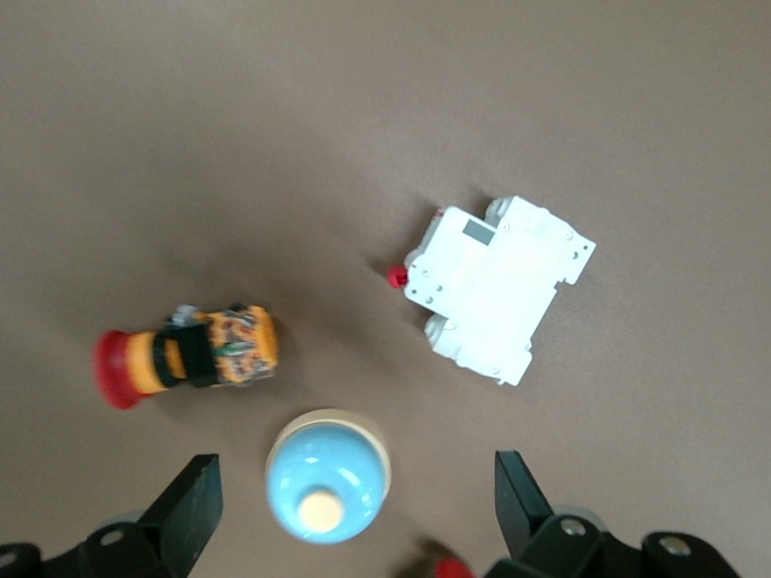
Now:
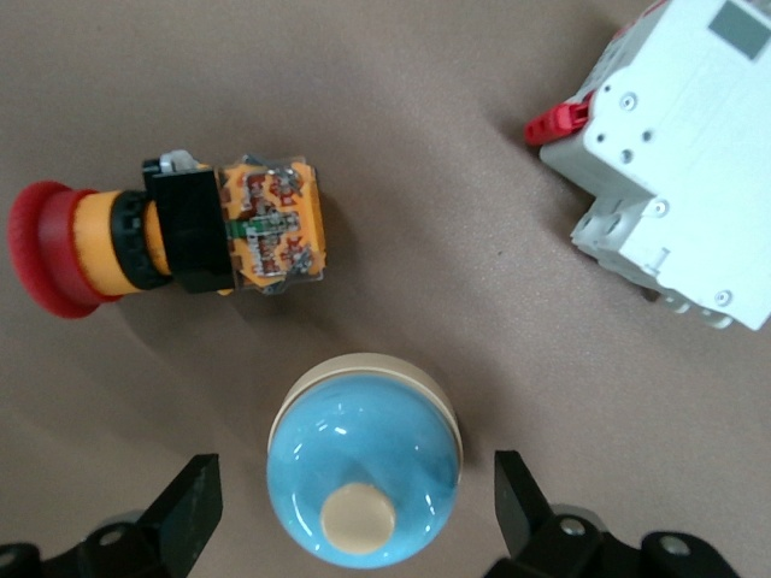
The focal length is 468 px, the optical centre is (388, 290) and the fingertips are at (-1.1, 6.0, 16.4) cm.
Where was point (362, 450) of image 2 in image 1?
[323, 470]
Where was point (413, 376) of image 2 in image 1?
[350, 421]
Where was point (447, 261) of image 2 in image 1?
[352, 351]
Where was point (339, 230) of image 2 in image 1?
[284, 338]
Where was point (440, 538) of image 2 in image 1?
[375, 520]
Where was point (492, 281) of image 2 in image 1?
[381, 360]
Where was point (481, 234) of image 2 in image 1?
[371, 333]
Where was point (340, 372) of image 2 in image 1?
[307, 424]
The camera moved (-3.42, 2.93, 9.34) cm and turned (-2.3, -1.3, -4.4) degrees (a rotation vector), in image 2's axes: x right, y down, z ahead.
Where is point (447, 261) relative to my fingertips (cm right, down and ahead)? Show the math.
Match in image 1: (352, 351)
Lens distortion: small
Corrected for the turn = (352, 351) rotated by (2.3, 1.3, 4.4) degrees = (359, 329)
Disparity in x = 359 - 447 = -88 px
Pixels from centre = 359 - 388 = -29 px
Depth = (focal length × move right - pixels from centre × move ahead) / disparity = (468 × (-3.42) - (-29) × 9.34) / (-88) = (-1600.56 - (-270.86)) / (-88) = -1329.7 / (-88) = 15.1 cm
Right of the camera = (x - centre x) × depth / focal length = (447 - 388) × 15.1 / 468 = 1.9 cm
Down from the camera = (y - centre y) × depth / focal length = (261 - 290) × 15.1 / 468 = -0.9 cm
From the fingertips = (right, down, depth) - fingertips = (1.9, -0.9, 15.1) - (-1.1, 6.0, 16.4) = (3.0, -6.9, -1.3) cm
Between the fingers? no
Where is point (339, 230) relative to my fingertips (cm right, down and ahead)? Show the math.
Match in image 1: (284, 338)
Lens distortion: small
Corrected for the turn = (284, 338) rotated by (2.3, 1.3, 4.4) degrees = (293, 311)
Disparity in y = 311 - 230 = 81 px
Pixels from centre = 311 - 290 = 21 px
Depth = (focal length × move down - pixels from centre × move ahead) / disparity = (468 × 2.93 - 21 × 9.34) / 81 = (1371.24 - 196.14) / 81 = 1175.1 / 81 = 14.5 cm
Right of the camera = (x - centre x) × depth / focal length = (339 - 388) × 14.5 / 468 = -1.5 cm
Down from the camera = (y - centre y) × depth / focal length = (230 - 290) × 14.5 / 468 = -1.9 cm
From the fingertips = (right, down, depth) - fingertips = (-1.5, -1.9, 14.5) - (-1.1, 6.0, 16.4) = (-0.4, -7.9, -1.9) cm
Between the fingers? no
